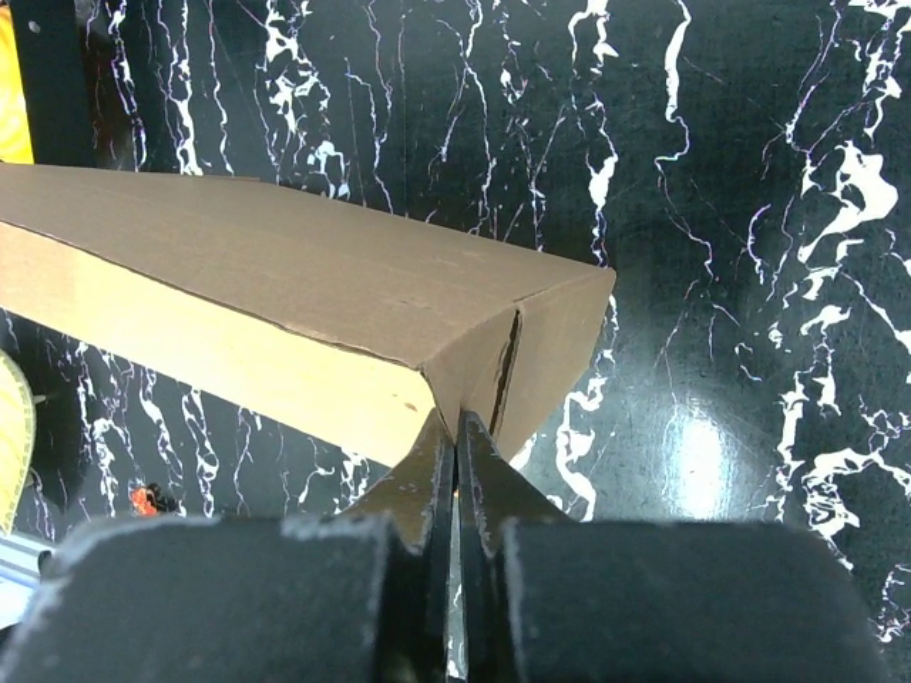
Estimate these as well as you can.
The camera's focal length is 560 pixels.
Q1. can u tell if the box seen at column 336, row 319 is left or right of gripper
A) right B) left
A1. B

Q2. How much approach distance remains between the fingertips and the box seen at column 336, row 319?
A) 1.5 in B) 0.9 in
A2. B

